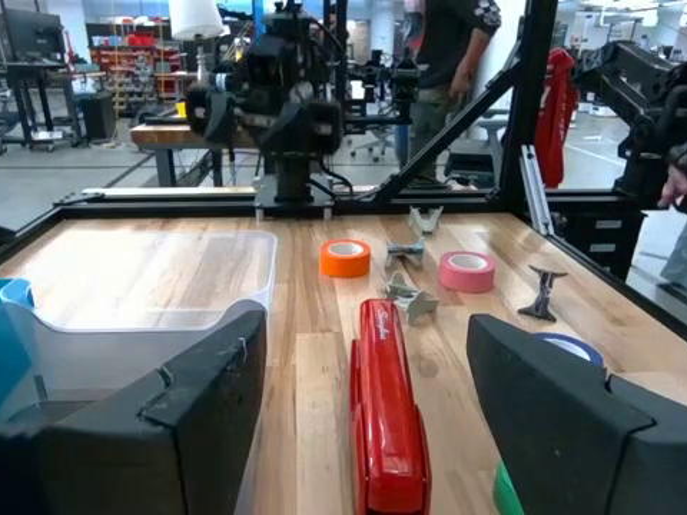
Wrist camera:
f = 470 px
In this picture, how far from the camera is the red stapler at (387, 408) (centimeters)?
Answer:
Estimated at 26 cm.
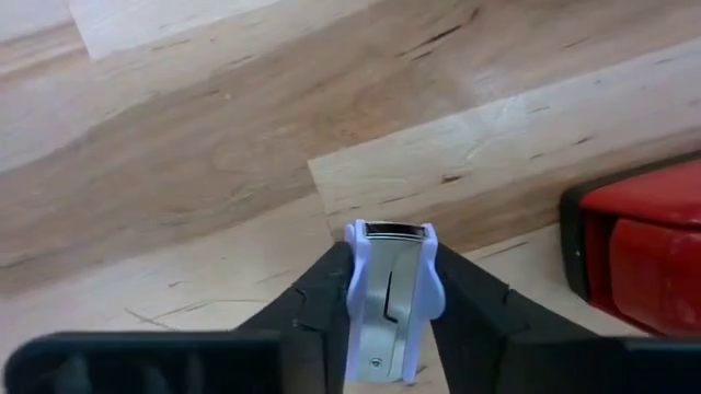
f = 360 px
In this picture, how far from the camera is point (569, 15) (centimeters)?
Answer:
Estimated at 10 cm.
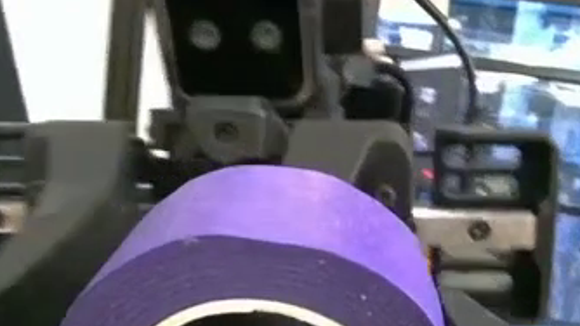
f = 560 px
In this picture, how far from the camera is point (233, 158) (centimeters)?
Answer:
Estimated at 18 cm.
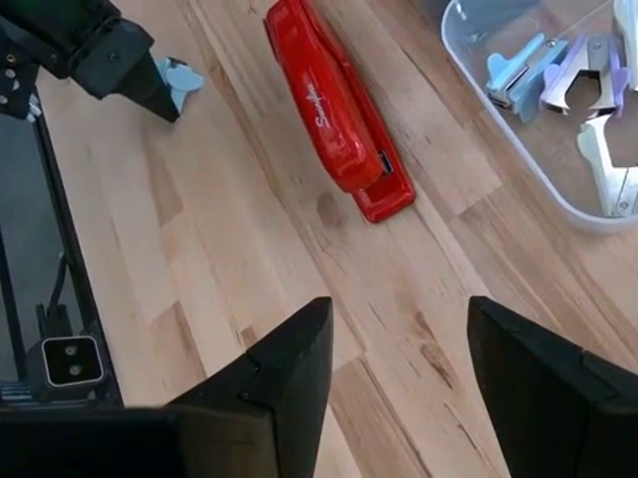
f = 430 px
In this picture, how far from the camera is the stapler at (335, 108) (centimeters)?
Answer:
Estimated at 26 cm.
